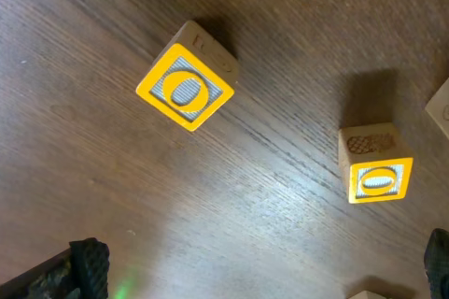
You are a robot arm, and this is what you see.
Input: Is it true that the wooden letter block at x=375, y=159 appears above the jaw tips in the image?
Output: Yes
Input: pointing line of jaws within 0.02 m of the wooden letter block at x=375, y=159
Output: No
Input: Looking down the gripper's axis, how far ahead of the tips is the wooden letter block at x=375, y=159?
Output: 0.059 m
